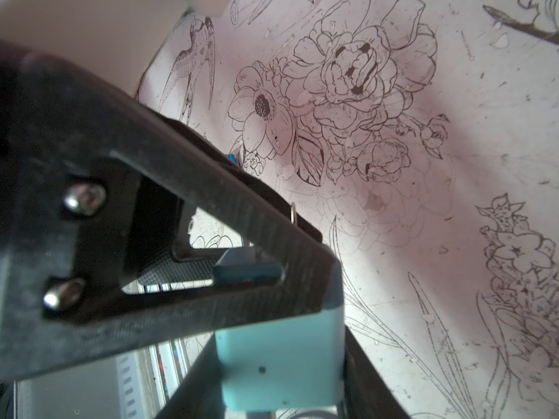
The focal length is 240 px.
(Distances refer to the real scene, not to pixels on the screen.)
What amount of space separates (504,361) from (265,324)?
13.0 centimetres

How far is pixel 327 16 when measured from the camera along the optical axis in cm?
18.5

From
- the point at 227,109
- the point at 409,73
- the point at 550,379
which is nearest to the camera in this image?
the point at 550,379

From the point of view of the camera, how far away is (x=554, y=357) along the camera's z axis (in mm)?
108

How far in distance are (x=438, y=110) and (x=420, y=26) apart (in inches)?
2.17

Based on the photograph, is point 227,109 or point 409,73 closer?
point 409,73

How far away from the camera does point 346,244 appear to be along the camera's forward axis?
6.39 inches

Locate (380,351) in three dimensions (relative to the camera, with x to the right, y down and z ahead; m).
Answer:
(0.062, 0.082, 0.146)

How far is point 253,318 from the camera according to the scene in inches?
2.45

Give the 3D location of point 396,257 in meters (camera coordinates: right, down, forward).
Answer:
(0.072, 0.027, 0.145)

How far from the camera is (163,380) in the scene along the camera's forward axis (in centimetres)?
25.4

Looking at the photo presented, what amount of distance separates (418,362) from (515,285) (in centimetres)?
6.3

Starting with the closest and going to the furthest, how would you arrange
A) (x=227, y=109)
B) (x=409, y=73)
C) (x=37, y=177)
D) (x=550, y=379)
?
(x=37, y=177) → (x=550, y=379) → (x=409, y=73) → (x=227, y=109)

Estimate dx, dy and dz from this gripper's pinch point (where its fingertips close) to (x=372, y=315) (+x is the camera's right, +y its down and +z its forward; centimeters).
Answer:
(5.8, 1.3, 5.4)

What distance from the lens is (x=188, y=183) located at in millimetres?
54

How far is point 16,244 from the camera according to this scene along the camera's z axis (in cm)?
4.8

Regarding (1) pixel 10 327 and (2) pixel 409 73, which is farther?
(2) pixel 409 73

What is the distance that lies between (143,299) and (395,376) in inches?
5.87

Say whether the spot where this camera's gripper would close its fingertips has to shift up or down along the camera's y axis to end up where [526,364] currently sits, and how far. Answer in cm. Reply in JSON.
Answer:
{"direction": "down", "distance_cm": 2.0}

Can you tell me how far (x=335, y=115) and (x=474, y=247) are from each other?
0.116 meters

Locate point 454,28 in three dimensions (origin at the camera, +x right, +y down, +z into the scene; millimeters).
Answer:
(105, -102, 139)

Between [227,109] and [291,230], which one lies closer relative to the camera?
[291,230]

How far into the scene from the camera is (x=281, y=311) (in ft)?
0.207

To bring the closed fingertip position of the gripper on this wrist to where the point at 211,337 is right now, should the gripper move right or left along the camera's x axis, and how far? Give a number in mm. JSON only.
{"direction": "left", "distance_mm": 25}

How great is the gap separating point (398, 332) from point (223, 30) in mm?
302

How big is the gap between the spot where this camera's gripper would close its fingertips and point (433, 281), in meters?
0.095

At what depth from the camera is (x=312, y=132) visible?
0.184 meters
